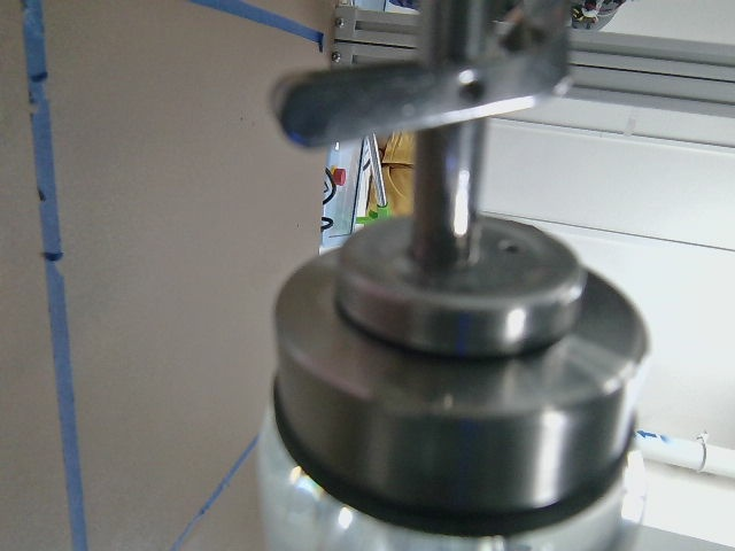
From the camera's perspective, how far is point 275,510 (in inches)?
9.76

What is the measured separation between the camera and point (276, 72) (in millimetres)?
439

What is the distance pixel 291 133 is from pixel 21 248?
0.504 feet

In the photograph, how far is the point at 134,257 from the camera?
0.990 ft

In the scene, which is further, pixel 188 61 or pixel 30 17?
pixel 188 61

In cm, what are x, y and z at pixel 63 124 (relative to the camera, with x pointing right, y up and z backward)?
(-13.6, 6.6, -23.5)

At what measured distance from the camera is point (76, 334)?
0.27 m

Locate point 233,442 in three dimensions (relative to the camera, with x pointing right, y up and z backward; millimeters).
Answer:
(-126, -158, -496)

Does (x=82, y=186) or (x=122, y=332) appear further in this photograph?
(x=122, y=332)

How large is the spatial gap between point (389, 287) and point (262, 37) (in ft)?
1.01

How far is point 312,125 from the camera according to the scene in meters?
0.14

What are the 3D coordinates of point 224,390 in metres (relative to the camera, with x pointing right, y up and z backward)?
(-0.124, -0.100, -0.455)

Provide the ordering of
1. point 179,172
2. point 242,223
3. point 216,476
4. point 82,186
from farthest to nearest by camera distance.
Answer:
point 216,476 > point 242,223 > point 179,172 > point 82,186

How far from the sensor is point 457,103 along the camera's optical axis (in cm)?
15.3

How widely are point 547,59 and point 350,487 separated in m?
0.15

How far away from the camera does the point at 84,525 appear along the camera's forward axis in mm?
301

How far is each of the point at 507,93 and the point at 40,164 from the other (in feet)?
0.64

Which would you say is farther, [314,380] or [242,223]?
[242,223]

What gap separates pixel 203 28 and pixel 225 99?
0.05 meters

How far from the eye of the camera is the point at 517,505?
0.17m

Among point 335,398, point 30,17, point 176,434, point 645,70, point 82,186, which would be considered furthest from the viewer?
point 645,70

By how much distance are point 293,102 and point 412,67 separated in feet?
0.12

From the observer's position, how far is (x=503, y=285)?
0.18 metres
